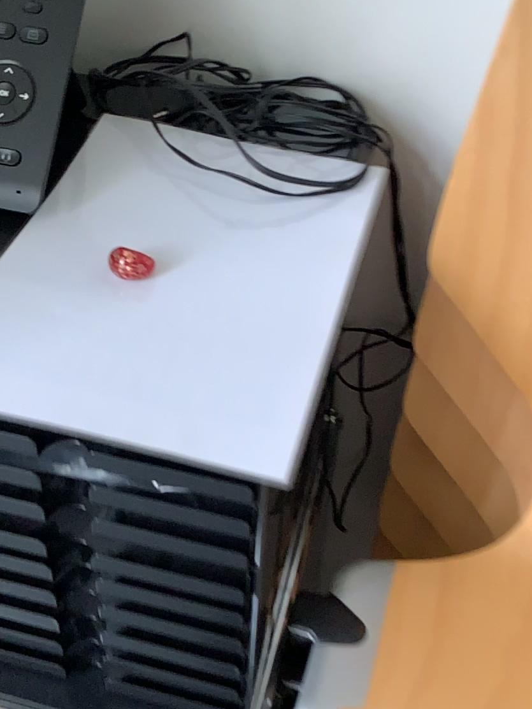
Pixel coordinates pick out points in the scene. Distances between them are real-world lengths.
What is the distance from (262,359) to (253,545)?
461mm

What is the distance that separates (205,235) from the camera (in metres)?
0.65

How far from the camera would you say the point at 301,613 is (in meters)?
0.72

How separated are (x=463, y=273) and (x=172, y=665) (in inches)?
13.7

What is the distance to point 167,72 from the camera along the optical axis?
0.74m

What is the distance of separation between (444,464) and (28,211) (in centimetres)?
41

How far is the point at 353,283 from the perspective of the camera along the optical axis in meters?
0.85

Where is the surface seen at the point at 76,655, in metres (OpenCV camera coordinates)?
(-0.14, 0.22, 0.75)

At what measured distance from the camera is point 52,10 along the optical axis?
641mm

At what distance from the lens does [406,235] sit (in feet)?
2.76

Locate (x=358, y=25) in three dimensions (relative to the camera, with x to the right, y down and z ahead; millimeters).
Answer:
(68, -243, 739)

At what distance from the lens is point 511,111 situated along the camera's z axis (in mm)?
634

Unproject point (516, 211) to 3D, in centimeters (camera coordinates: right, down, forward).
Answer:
(16, -9, 67)

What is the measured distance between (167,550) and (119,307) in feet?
0.52

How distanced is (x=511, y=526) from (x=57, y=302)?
17.1 inches

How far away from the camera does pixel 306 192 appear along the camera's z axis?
2.24 feet

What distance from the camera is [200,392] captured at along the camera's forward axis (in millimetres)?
544

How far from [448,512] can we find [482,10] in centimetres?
42
